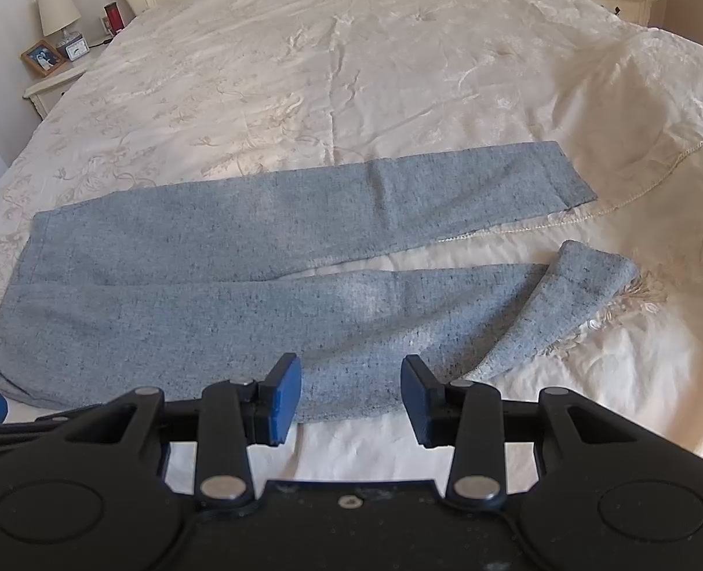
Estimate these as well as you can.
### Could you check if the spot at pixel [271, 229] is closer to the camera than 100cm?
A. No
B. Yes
B

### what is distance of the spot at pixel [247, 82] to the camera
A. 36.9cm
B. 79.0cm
B

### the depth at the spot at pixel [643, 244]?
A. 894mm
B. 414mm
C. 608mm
B

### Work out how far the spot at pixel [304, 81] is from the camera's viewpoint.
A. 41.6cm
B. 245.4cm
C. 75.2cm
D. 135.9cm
C

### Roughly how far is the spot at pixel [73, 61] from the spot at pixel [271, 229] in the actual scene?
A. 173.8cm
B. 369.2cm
A

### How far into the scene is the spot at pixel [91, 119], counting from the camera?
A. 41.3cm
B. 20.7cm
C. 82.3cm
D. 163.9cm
C

